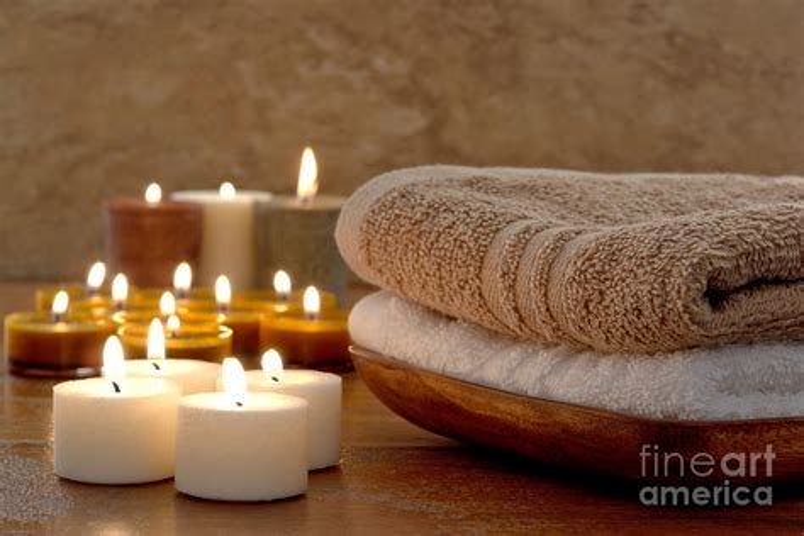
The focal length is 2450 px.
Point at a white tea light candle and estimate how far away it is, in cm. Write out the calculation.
Pixel: (114, 426)
Edges: (55, 435), (175, 416)
Apparent size = √((175 - 55)² + (435 - 416)²) = 121 px
Real size ≈ 4.2 cm
Depth = focal length · real size / apparent size = 2450 · 4.2 / 121 = 85.0 cm
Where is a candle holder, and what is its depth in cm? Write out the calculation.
Pixel: (180, 341)
Edges: (121, 341), (231, 343)
Apparent size = √((231 - 121)² + (343 - 341)²) = 110 px
Real size ≈ 4.6 cm
Depth = focal length · real size / apparent size = 2450 · 4.6 / 110 = 102.5 cm
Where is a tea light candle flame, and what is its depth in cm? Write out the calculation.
Pixel: (114, 362)
Edges: (112, 336), (116, 392)
Apparent size = √((116 - 112)² + (392 - 336)²) = 56 px
Real size ≈ 2.0 cm
Depth = focal length · real size / apparent size = 2450 · 2.0 / 56 = 87.5 cm
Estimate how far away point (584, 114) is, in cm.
143.6
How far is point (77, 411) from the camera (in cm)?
85.2
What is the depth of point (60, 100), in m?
1.419
